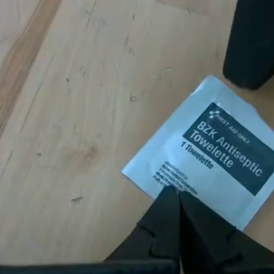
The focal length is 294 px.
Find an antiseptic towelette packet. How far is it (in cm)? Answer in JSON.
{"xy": [213, 159], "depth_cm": 11.2}
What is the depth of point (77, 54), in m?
0.127
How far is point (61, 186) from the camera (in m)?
0.104
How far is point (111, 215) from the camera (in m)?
0.104
